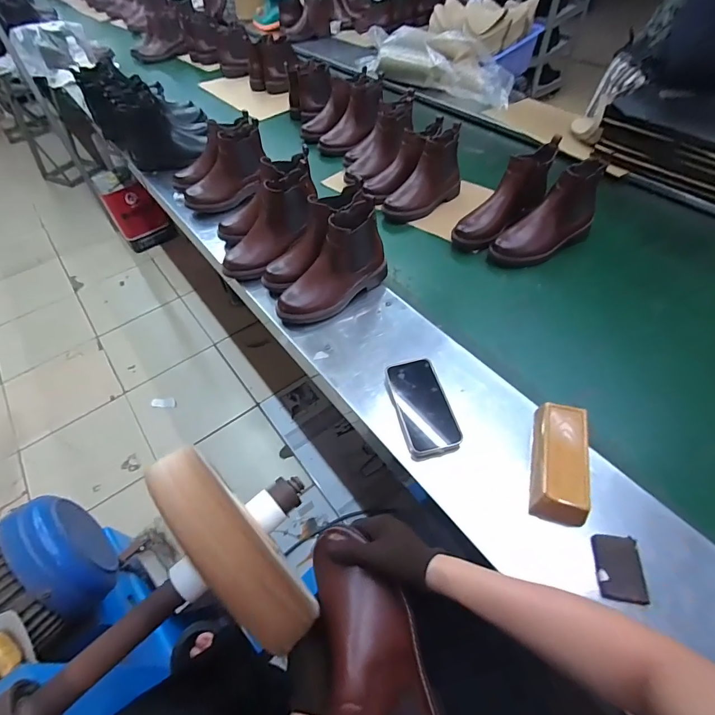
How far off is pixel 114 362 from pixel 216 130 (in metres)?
1.153

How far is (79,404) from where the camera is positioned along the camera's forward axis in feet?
5.162

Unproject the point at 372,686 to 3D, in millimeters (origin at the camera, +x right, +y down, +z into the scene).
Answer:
(14, 309, 378)

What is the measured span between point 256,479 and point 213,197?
2.938 ft

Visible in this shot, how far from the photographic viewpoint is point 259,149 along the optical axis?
1.010 metres

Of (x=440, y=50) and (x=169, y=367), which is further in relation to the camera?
(x=169, y=367)

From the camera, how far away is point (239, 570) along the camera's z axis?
35.8 cm

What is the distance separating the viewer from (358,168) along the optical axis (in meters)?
1.115

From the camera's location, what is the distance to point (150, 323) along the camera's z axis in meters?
1.893

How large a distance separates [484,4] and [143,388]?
1898mm

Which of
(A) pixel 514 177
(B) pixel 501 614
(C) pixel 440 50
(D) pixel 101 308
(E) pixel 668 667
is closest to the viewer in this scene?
(E) pixel 668 667

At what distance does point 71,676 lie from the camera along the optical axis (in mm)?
402

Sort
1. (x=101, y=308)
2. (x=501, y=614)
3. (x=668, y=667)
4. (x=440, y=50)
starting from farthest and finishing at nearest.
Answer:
(x=101, y=308)
(x=440, y=50)
(x=501, y=614)
(x=668, y=667)

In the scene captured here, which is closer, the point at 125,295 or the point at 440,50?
the point at 440,50

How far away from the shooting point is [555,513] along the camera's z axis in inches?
19.95

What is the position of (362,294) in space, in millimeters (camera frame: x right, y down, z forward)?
(10, -130, 820)

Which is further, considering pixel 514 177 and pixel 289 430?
pixel 289 430

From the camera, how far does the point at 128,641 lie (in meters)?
0.426

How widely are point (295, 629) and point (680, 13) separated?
1415 mm

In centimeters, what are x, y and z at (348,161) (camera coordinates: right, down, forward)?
(-2.5, -55.6, 114.1)

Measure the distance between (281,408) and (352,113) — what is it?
40.17 inches

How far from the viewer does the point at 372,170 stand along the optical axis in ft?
3.630

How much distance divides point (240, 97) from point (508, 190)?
1.291m
